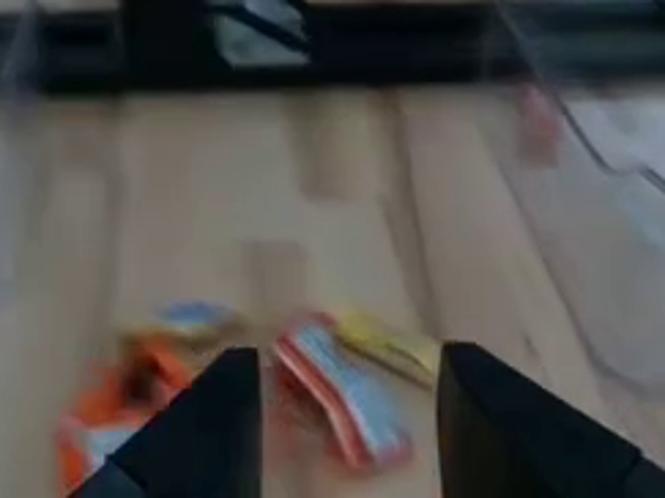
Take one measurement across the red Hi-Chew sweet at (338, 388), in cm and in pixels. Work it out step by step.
True size ≈ 6.8 cm
Opposite edges: (296, 323), (388, 466)
Size in pixels = sqrt((388 - 296)^2 + (466 - 323)^2) = 170 px
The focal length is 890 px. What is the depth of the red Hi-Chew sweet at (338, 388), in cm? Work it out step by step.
Depth = focal length * true size / size in pixels = 890 * 6.8 / 170 = 35.6 cm
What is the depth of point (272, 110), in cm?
52.3
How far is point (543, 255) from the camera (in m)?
0.43
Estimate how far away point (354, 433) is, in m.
0.34
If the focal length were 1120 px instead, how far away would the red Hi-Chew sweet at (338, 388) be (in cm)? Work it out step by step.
Depth = focal length * true size / size in pixels = 1120 * 6.8 / 170 = 44.8 cm
